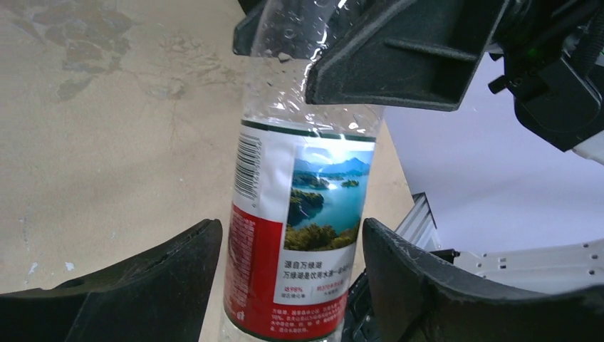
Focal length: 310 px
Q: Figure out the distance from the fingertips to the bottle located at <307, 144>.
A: Approximately 5.4 centimetres
